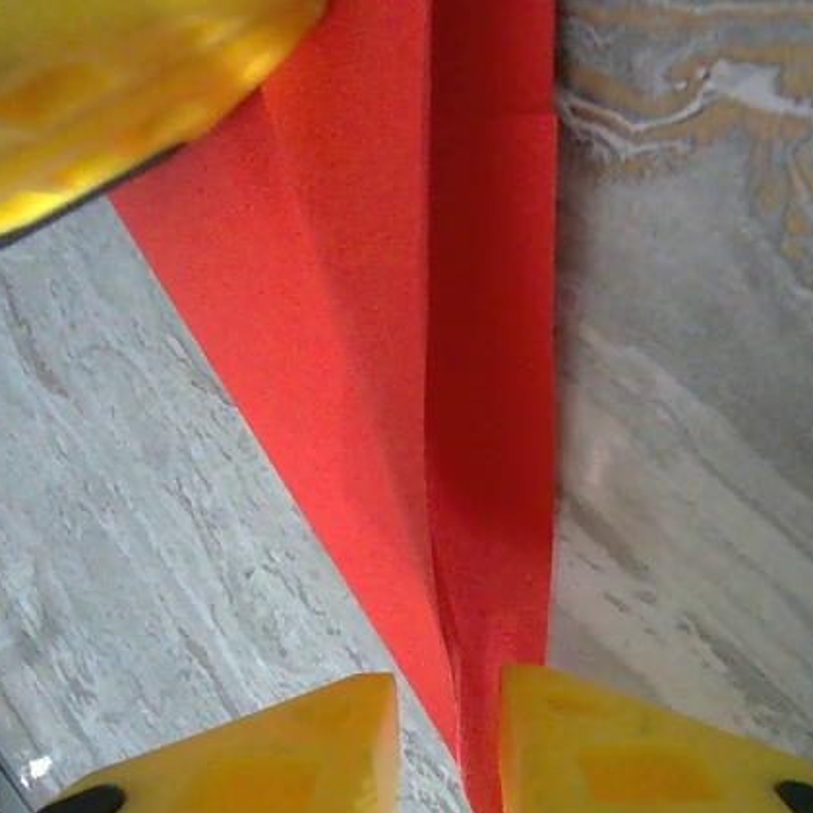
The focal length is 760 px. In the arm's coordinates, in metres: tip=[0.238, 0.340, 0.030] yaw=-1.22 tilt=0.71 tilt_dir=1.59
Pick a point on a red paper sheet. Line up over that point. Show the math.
Red paper sheet: pixel (351, 242)
Going straight down, the gripper lands at: (498, 669)
Offset right in the image ≈ -0.019 m
Offset up in the image ≈ 0.057 m
Image right, in the arm's axes = (cos(yaw), sin(yaw)) = (cos(-1.22), sin(-1.22)) = (0.344, -0.939)
Image up, in the arm's axes = (-sin(yaw), cos(yaw)) = (0.939, 0.344)
Move = offset right × image right + offset up × image up = -0.019 × (0.344, -0.939) + 0.057 × (0.939, 0.344) = (0.047, 0.037) m
Target = tip + move = (0.238, 0.340) + (0.047, 0.037) = (0.285, 0.377) m
Distance to move = √(0.047² + 0.037²) = 0.060 m
Lined up already (within 0.02 m)? 0.060 ≥ 0.02, so no
